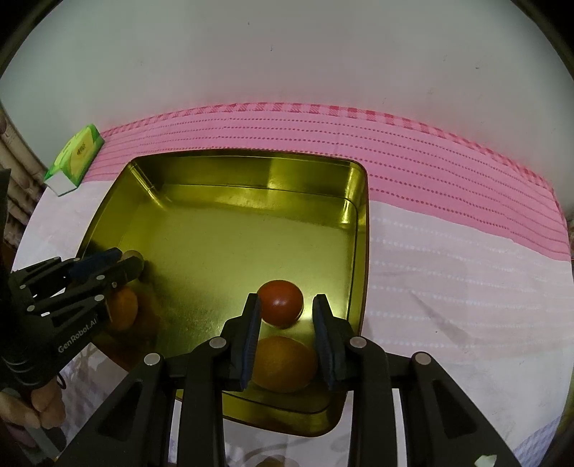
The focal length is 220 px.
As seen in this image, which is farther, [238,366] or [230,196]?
[230,196]

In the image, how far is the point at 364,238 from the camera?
0.129 metres

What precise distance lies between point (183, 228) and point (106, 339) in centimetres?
14.2

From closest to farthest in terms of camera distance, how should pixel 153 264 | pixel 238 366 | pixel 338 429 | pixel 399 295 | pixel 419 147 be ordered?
pixel 238 366 → pixel 338 429 → pixel 399 295 → pixel 153 264 → pixel 419 147

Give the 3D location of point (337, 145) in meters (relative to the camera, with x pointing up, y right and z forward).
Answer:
(0.110, 0.058, 0.228)

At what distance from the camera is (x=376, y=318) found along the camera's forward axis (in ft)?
0.480

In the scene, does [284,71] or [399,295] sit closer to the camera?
[399,295]

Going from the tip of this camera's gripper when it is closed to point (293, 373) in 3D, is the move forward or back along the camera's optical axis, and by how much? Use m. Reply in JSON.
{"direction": "back", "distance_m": 0.022}

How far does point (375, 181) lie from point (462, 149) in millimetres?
166

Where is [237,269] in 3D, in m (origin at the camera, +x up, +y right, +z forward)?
(-0.021, -0.038, 0.172)

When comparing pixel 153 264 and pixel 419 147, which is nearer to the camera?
pixel 153 264

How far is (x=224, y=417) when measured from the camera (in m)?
0.081

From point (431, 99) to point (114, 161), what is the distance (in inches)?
19.48

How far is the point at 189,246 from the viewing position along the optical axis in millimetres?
186

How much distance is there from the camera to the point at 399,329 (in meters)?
0.140

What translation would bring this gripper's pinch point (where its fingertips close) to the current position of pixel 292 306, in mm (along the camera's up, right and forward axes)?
(-2, 3, 4)

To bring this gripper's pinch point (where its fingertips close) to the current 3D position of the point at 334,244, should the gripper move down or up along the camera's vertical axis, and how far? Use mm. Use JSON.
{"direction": "up", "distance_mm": 36}

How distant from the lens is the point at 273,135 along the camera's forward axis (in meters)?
0.245

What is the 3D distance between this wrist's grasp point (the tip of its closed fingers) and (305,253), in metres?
0.055

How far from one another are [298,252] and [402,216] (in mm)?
102

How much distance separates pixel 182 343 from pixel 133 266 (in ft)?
0.247

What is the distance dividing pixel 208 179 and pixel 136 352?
0.179m

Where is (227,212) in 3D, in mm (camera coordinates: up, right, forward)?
(29, -54, 199)

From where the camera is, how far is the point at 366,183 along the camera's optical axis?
0.138 meters

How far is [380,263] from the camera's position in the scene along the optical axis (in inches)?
6.50

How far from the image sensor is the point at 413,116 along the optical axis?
0.767 ft

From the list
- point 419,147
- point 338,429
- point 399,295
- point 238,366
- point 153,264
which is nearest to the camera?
point 238,366
